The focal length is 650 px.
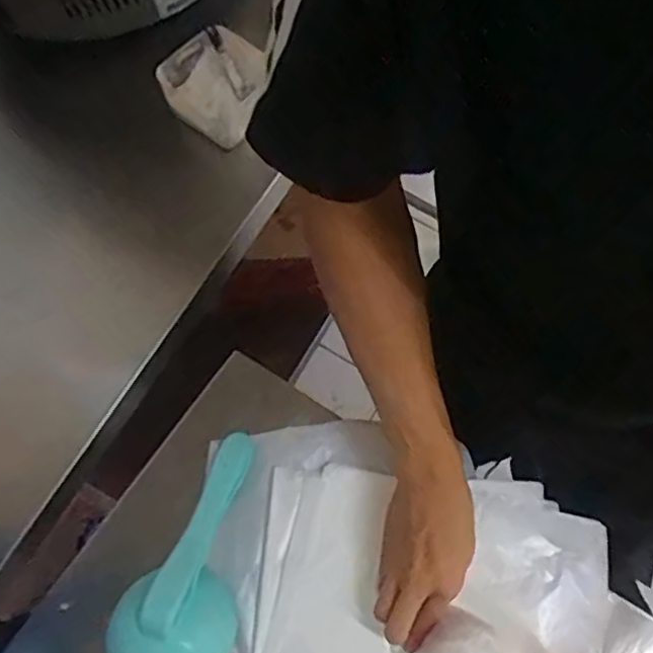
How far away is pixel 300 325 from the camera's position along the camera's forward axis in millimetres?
1300

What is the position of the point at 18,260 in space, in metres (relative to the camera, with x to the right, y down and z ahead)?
(-0.391, -0.085, 0.871)

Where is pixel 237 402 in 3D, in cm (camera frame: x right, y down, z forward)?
(-8.4, 7.3, 63.7)

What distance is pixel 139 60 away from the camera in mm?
769

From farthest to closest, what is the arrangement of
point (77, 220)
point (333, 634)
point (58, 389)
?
point (58, 389) > point (77, 220) > point (333, 634)

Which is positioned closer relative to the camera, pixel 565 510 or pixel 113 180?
pixel 565 510

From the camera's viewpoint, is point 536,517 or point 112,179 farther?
point 112,179

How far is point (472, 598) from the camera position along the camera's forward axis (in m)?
0.520

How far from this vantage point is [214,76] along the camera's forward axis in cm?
69.3

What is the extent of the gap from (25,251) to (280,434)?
1.597 ft

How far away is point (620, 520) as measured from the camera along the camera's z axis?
0.535 meters

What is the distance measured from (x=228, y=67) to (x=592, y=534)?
583mm

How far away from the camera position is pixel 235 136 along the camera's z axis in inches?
27.78

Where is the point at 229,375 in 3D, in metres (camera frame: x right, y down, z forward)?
(-0.090, 0.046, 0.626)

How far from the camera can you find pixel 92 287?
0.949m

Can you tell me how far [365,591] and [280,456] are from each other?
134 mm

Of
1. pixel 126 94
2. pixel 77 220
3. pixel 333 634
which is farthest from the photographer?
pixel 77 220

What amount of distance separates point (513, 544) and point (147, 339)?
675 mm

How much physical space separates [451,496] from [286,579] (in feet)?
0.531

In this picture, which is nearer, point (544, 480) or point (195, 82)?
point (544, 480)

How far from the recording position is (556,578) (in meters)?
0.524

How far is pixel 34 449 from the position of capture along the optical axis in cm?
100.2

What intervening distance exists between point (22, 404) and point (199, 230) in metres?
0.347
